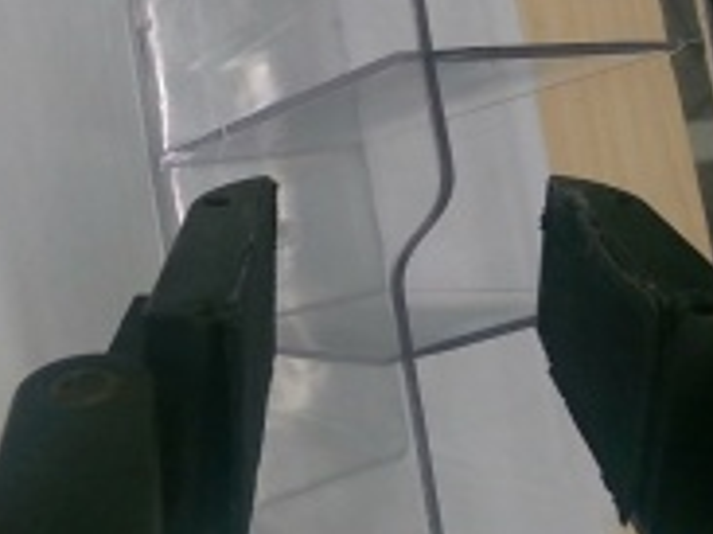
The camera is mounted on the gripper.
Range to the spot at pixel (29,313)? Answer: 17.4cm
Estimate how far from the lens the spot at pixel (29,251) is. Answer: 17.4cm
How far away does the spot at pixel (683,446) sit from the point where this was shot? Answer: 7.7cm
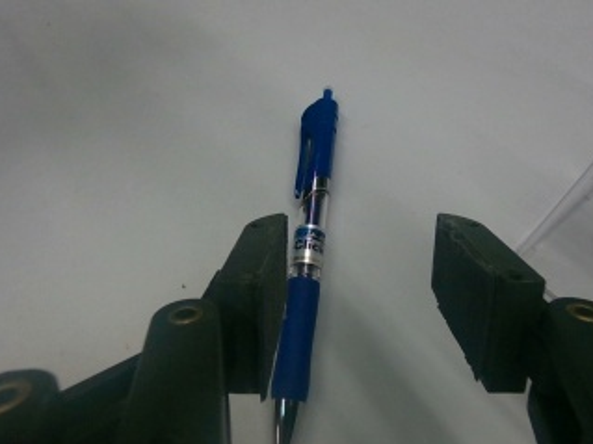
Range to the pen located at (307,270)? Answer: 14.0cm
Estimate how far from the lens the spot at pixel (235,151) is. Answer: 18.1cm
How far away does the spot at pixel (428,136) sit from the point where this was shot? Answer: 17.5cm
